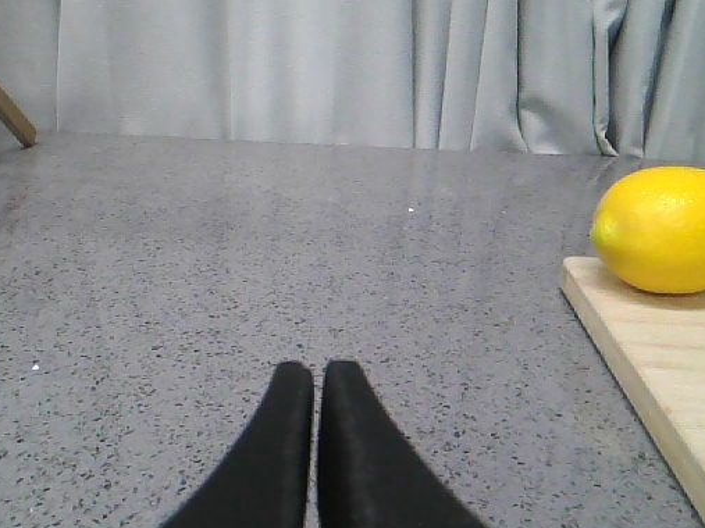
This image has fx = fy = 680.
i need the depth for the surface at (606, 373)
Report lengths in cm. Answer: 32.7 centimeters
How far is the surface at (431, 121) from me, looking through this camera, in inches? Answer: 27.9 inches
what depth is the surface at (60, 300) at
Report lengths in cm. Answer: 36.1 centimeters
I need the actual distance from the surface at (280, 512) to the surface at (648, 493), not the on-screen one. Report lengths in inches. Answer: 8.6 inches
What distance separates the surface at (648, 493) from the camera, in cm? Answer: 25.4 centimeters
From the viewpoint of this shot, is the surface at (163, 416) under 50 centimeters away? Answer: Yes
